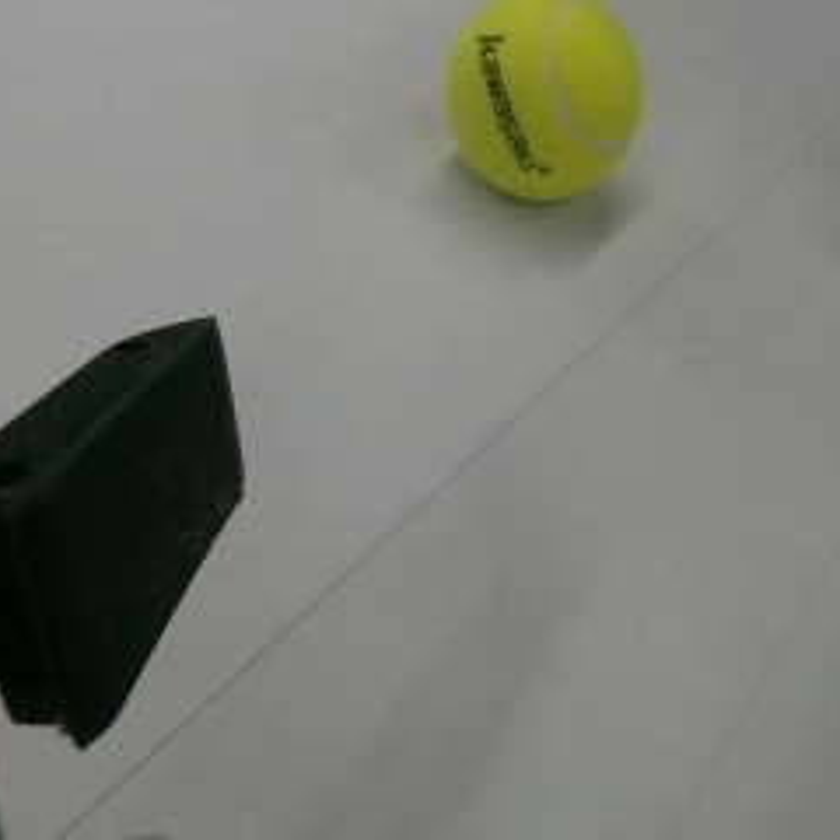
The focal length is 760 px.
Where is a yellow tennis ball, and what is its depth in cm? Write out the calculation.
Pixel: (547, 71)
Endpoints: (449, 99), (638, 99)
Size in pixels = 638 - 449 = 189 px
Actual size ≈ 6.0 cm
Distance = focal length × actual size / size in pixels = 760 × 6.0 / 189 = 24.1 cm
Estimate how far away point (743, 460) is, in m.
0.220
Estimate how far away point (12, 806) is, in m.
0.138
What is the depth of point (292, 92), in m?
0.285
